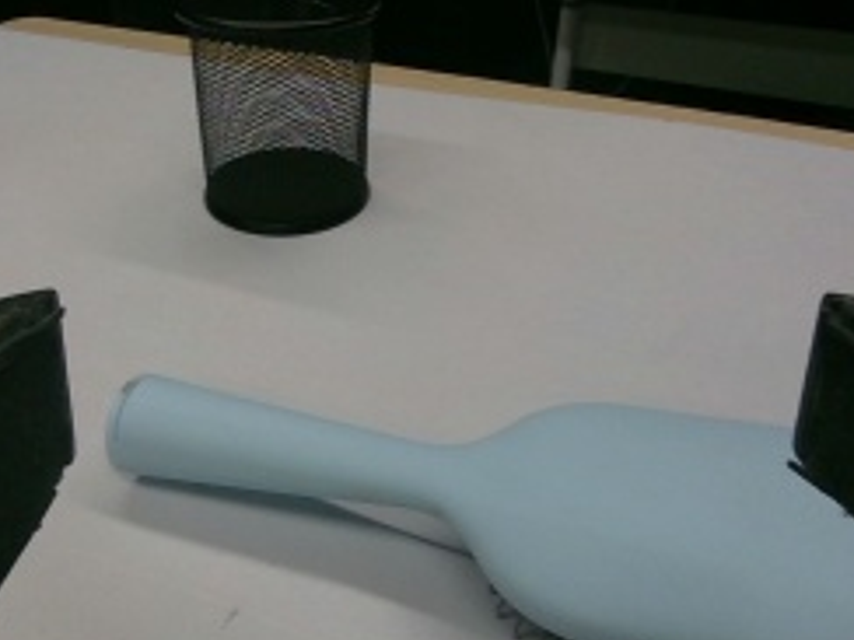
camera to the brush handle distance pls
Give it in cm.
21.0

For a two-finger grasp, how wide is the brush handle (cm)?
2.1

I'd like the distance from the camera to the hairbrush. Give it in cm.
16.7

